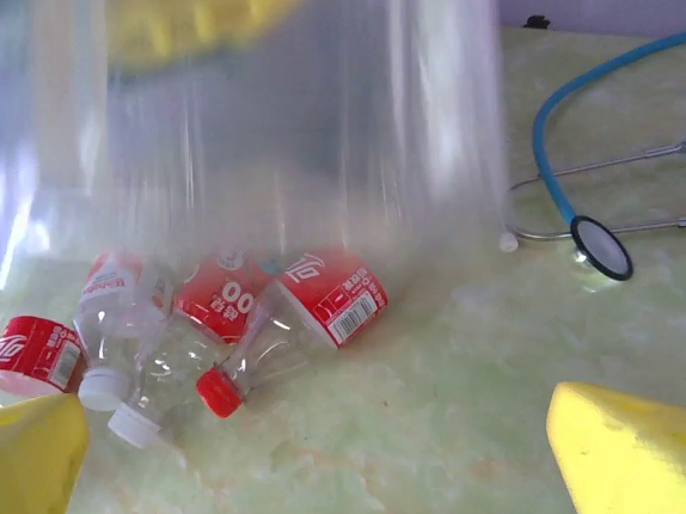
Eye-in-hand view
If you removed whichever of the stethoscope at (596, 243) or the white bottle at (127, 297) is further left in the image, which would remain?
The stethoscope.
When swapping the stethoscope at (596, 243) and the white bottle at (127, 297), which object travels toward the left of the frame: the white bottle at (127, 297) or the stethoscope at (596, 243)?
The stethoscope.
